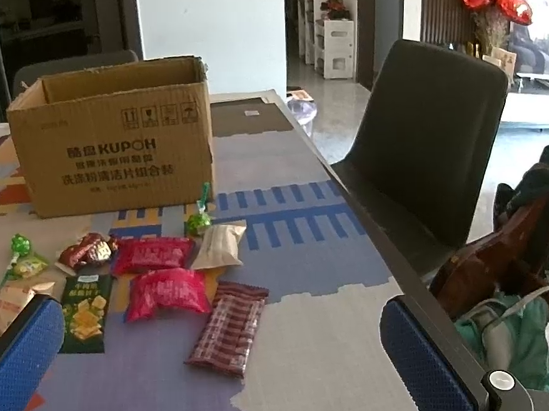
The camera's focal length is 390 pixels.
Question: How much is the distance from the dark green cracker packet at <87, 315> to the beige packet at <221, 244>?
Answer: Around 13.6 cm

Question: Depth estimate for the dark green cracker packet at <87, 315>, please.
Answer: Around 30.0 cm

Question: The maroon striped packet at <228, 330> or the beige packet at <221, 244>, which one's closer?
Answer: The maroon striped packet

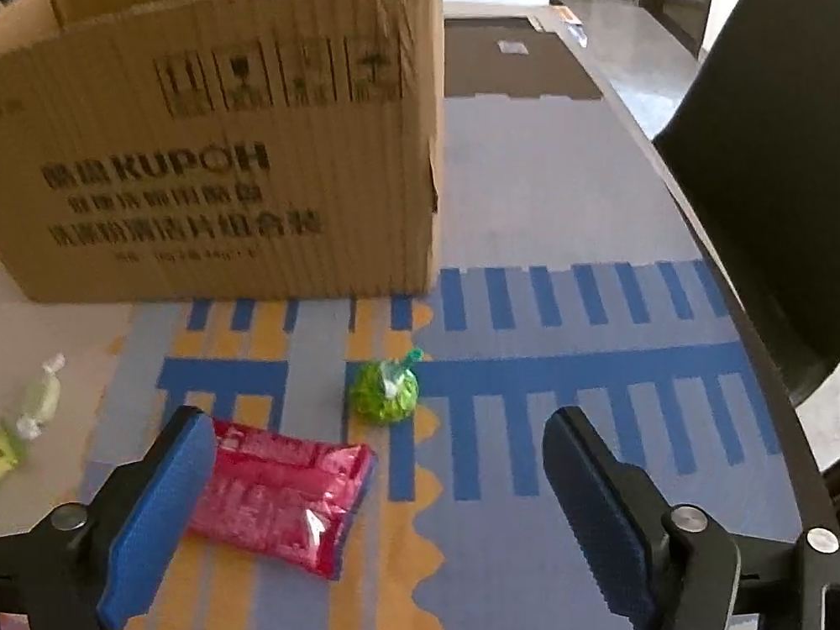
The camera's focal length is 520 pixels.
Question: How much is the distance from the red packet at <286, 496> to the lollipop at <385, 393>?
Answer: Around 5.2 cm

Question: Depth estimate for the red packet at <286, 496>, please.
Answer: Around 16.4 cm

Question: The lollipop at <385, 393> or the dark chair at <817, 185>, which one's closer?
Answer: The lollipop

